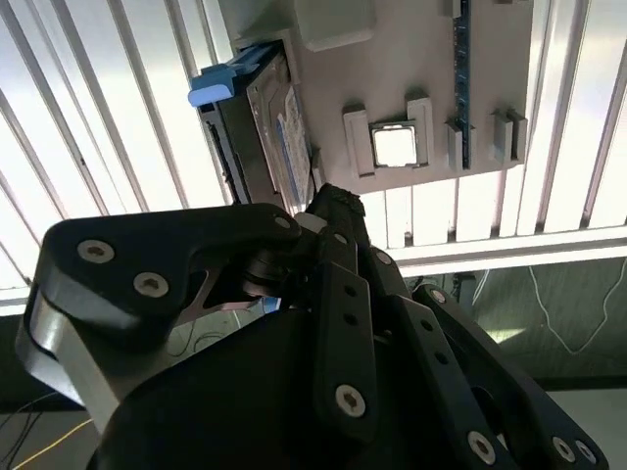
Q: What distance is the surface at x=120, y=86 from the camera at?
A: approx. 30.1 cm
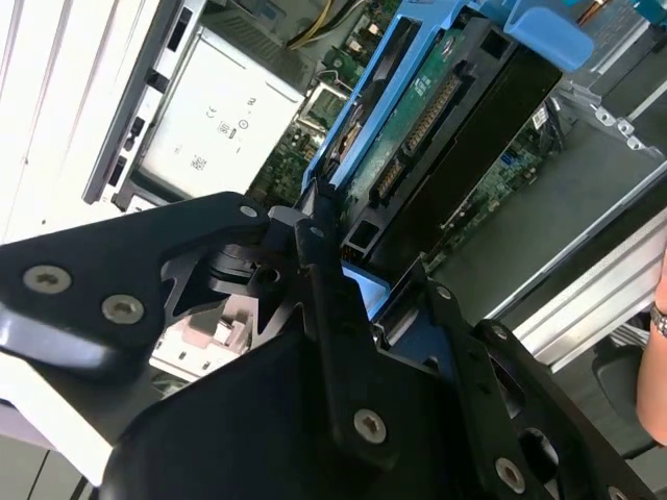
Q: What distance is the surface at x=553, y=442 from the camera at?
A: approx. 9.2 cm
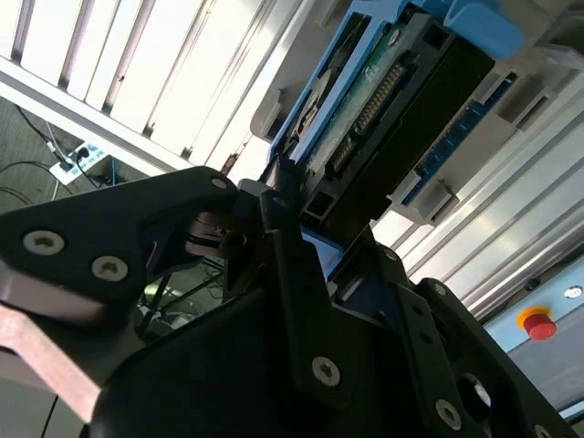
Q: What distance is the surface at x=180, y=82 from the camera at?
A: approx. 31.6 cm
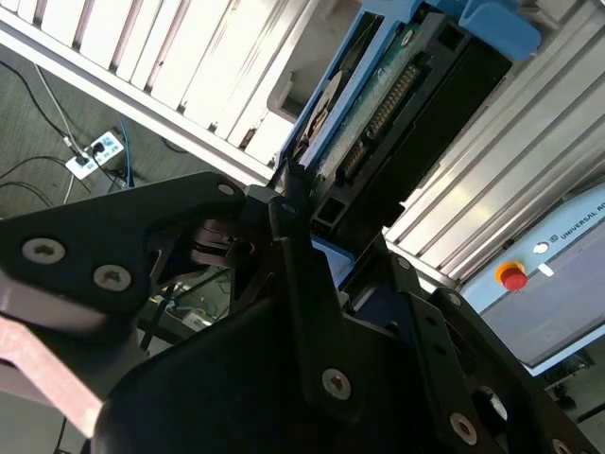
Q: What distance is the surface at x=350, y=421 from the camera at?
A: approx. 6.0 cm
